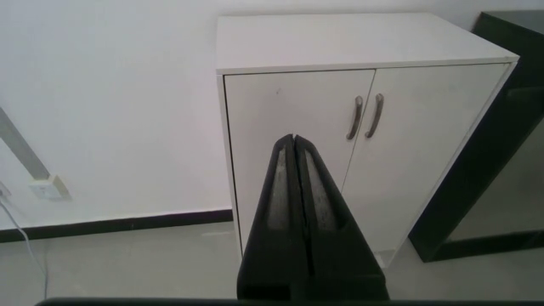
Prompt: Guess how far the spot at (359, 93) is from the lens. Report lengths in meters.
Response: 0.490

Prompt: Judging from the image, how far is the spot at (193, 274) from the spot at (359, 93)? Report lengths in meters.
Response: 0.862

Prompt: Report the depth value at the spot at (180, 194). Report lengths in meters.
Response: 1.023

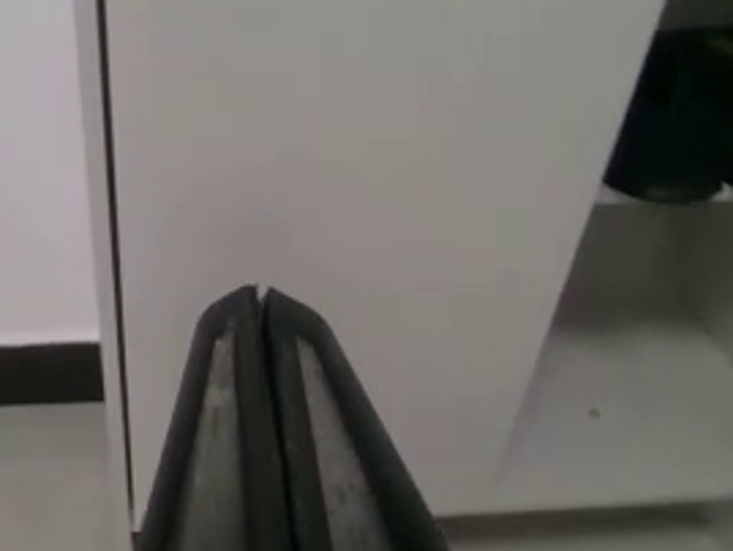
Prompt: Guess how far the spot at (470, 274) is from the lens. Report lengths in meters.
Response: 0.521

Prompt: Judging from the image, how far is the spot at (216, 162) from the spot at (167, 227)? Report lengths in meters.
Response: 0.042

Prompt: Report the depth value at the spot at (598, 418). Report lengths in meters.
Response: 0.763

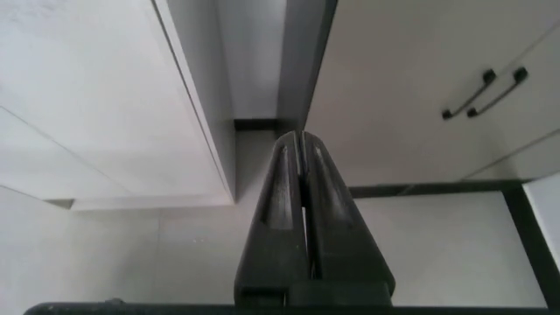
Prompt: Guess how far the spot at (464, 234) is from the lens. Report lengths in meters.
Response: 1.034

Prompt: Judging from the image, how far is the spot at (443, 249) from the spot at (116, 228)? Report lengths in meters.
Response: 1.137

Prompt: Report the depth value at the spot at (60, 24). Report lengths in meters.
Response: 0.286

